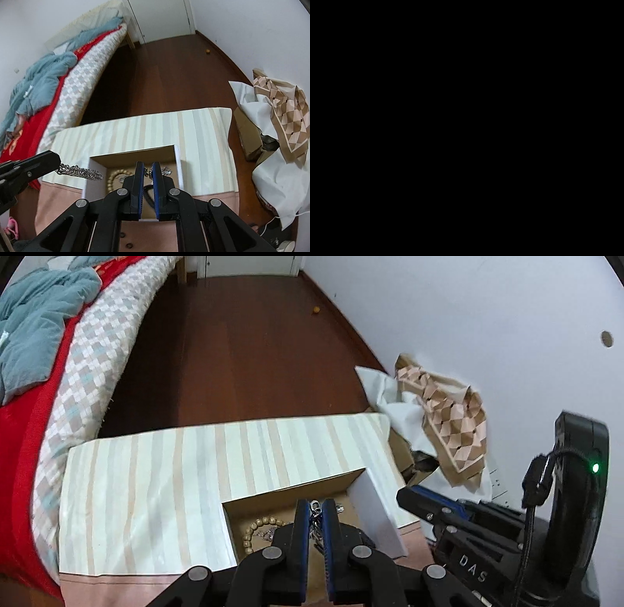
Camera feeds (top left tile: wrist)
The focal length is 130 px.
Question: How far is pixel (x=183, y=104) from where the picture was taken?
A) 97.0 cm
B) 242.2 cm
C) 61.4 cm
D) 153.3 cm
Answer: A

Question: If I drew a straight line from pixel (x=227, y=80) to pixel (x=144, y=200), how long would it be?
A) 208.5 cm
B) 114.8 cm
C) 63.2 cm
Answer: B

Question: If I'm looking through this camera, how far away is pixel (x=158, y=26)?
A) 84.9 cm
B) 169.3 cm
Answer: B

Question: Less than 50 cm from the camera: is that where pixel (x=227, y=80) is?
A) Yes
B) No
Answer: B

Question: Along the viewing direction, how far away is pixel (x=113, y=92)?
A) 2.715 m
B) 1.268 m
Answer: B

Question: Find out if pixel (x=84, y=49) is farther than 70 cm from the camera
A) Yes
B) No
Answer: A

